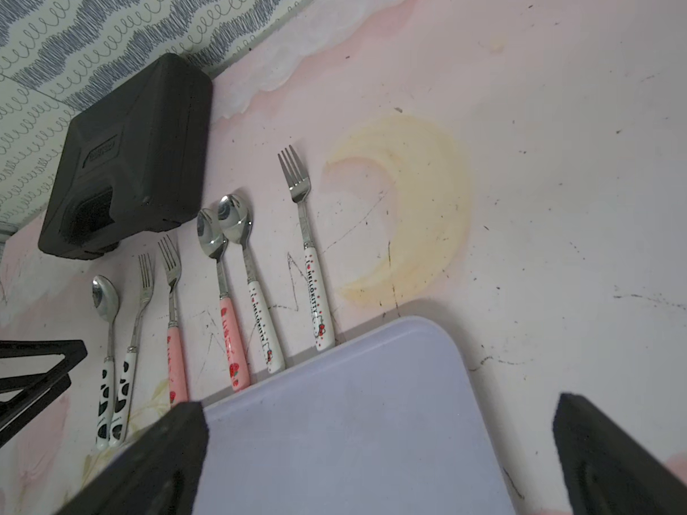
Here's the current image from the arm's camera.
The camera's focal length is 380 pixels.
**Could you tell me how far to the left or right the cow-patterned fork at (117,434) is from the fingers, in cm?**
26.7 centimetres left.

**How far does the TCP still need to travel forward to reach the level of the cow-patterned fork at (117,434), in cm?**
~18.6 centimetres.

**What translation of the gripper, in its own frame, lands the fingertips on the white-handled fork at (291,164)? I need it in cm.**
8.6 centimetres left, 5.0 centimetres down, 29.1 centimetres forward.

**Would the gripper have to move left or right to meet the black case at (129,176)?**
Left.

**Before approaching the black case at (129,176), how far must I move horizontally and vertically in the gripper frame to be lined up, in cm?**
26.3 centimetres left, 6.8 centimetres down.

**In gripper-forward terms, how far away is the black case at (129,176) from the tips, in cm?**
~30.6 centimetres.

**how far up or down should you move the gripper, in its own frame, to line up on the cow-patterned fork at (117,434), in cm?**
28.5 centimetres down.

